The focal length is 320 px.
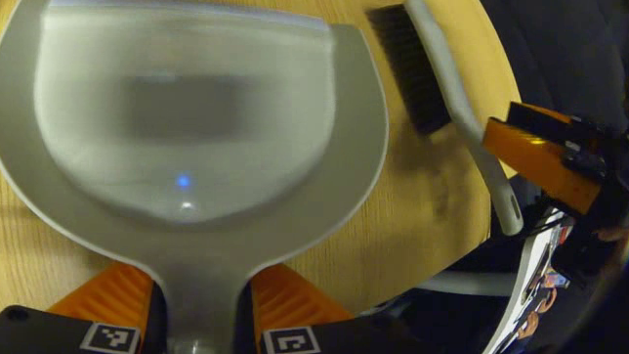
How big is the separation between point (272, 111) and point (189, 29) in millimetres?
67

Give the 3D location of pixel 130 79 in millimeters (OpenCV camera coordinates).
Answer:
(-87, -53, 124)

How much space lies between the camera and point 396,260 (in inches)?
9.87

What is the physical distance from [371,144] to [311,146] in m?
0.034

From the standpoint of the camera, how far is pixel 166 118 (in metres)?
0.135

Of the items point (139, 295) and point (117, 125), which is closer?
point (139, 295)

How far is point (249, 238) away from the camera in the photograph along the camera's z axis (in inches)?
5.11

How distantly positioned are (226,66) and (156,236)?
0.103 m

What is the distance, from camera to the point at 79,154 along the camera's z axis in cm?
11.2

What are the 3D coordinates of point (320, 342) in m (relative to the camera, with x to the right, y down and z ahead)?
(0.007, 0.052, 0.076)

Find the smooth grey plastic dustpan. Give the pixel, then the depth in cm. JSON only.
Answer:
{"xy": [184, 106], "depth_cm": 13.9}

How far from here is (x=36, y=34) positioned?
90mm

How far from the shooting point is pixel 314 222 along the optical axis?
0.137m

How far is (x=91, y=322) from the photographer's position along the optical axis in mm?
62

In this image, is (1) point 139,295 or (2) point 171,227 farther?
(2) point 171,227

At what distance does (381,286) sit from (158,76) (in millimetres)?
237

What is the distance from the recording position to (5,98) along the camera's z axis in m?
0.076
